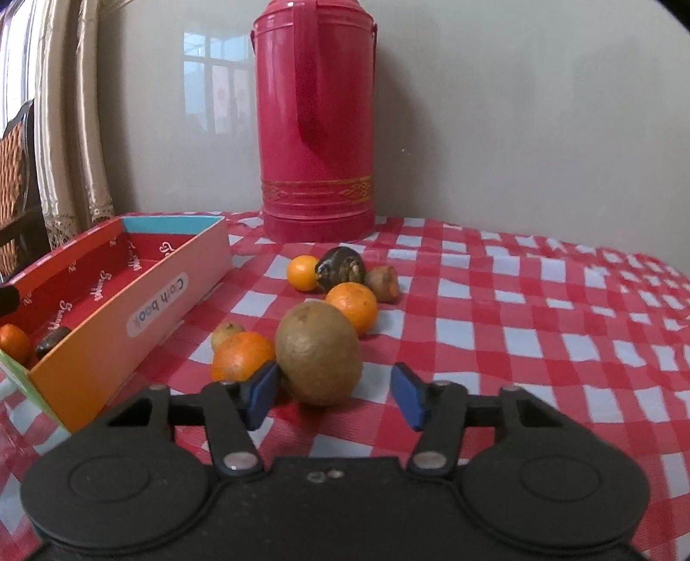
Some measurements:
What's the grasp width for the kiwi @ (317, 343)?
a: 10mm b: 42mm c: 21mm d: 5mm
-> b
